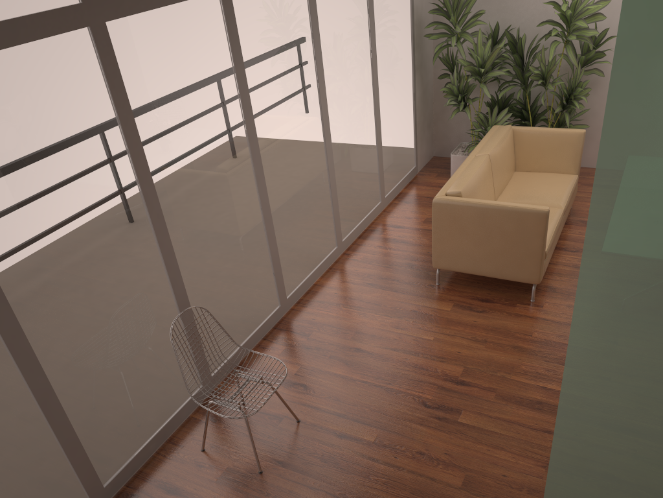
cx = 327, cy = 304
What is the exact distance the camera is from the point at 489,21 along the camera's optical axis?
20.2 ft

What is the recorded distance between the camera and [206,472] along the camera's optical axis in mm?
3473

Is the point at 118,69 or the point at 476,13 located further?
the point at 476,13

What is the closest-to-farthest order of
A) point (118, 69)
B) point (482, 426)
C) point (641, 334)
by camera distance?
1. point (641, 334)
2. point (118, 69)
3. point (482, 426)

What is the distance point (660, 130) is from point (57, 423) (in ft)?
9.50

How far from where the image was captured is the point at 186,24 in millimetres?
3207

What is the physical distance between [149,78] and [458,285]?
292 centimetres

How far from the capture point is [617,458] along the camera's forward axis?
2.37 meters

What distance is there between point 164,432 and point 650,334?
2.84 meters

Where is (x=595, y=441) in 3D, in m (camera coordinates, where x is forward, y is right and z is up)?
(2.37, 1.12, -0.57)

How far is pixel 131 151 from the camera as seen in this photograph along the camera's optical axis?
302 cm

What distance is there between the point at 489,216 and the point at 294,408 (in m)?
2.03

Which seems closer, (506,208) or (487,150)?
(506,208)

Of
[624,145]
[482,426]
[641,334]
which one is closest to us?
[624,145]

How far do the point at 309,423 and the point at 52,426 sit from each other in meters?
1.52

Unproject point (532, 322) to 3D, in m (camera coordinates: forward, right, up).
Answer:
(4.31, 1.55, -0.14)

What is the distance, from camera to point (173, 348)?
3231mm

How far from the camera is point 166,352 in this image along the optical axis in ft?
11.7

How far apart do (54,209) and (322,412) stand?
2026mm

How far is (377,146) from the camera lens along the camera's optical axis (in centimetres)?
575

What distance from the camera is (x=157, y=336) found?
3.47 meters

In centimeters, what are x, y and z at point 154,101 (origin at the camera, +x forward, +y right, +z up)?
(311, -94, 110)
